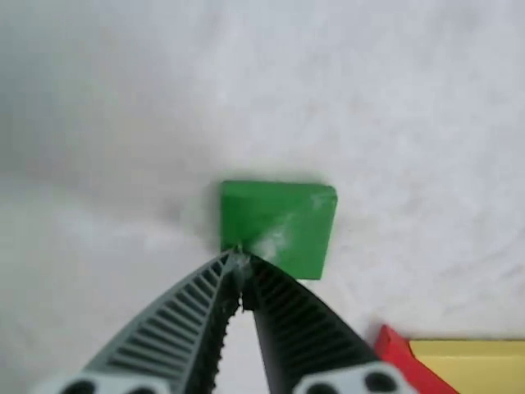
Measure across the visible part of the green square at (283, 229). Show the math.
True size ≈ 3.7 cm
Opposite edges: (220, 227), (330, 232)
Size in the image = √((330 − 220)² + (232 − 227)²) = 110 px
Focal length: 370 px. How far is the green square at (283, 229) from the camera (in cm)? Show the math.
Distance = focal length × true size / size in the image = 370 × 3.7 / 110 = 12.4 cm
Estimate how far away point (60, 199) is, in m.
0.12
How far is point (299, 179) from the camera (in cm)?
11.9
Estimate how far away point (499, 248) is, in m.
0.14
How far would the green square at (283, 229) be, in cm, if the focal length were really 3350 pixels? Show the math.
Distance = focal length × true size / size in the image = 3350 × 3.7 / 110 = 112.7 cm
